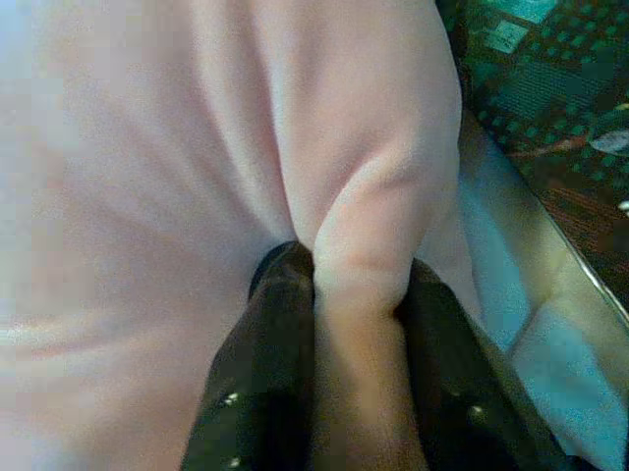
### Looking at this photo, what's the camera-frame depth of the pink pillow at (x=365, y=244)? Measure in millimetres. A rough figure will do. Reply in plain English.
I'd estimate 79 mm.

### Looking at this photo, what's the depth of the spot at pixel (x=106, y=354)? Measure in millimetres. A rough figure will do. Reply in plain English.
I'd estimate 93 mm.

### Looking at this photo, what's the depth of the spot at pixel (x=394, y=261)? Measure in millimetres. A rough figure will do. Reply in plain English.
I'd estimate 78 mm.

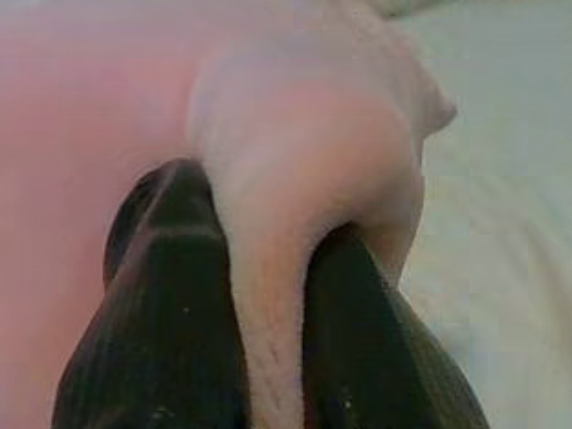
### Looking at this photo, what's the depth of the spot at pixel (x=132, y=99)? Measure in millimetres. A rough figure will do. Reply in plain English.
I'd estimate 112 mm.

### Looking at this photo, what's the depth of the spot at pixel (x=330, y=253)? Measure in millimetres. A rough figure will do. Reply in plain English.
I'd estimate 72 mm.

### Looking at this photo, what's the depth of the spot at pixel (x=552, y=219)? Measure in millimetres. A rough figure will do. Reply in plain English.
I'd estimate 567 mm.

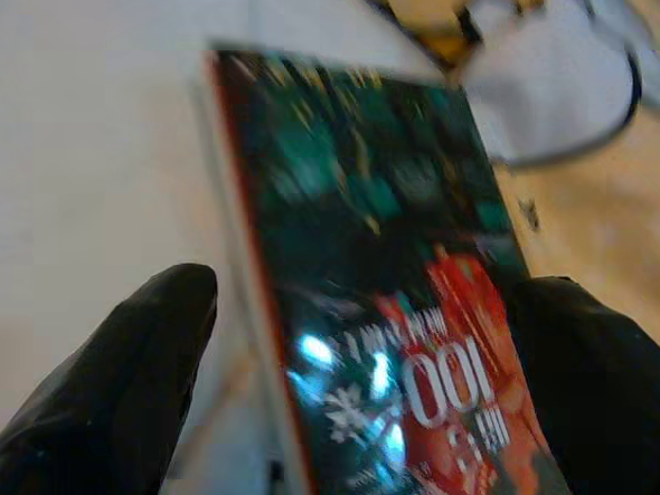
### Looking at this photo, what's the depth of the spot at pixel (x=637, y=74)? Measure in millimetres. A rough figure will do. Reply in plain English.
I'd estimate 242 mm.

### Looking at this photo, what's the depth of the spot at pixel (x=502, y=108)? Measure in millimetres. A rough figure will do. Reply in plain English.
I'd estimate 244 mm.

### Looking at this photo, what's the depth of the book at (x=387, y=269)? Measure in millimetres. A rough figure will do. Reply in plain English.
I'd estimate 168 mm.

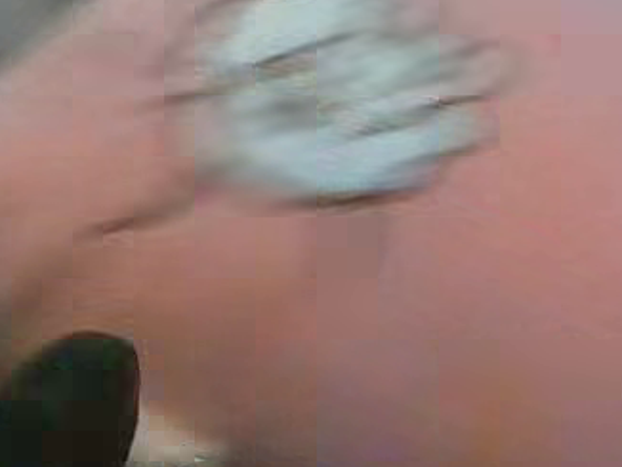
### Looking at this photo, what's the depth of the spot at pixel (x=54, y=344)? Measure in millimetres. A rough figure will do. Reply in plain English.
I'd estimate 98 mm.

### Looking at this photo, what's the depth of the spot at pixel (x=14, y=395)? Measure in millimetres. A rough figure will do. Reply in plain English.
I'd estimate 79 mm.

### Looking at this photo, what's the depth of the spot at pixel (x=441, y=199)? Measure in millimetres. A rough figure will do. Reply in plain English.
I'd estimate 199 mm.

